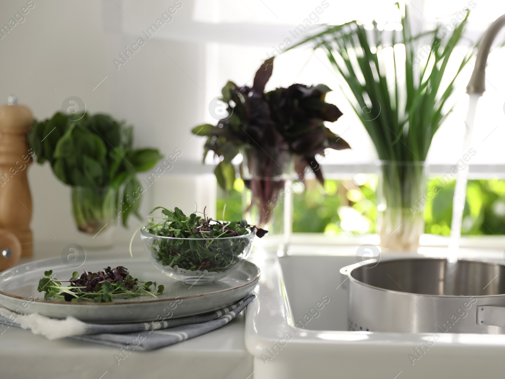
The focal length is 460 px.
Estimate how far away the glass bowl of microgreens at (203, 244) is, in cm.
62.3
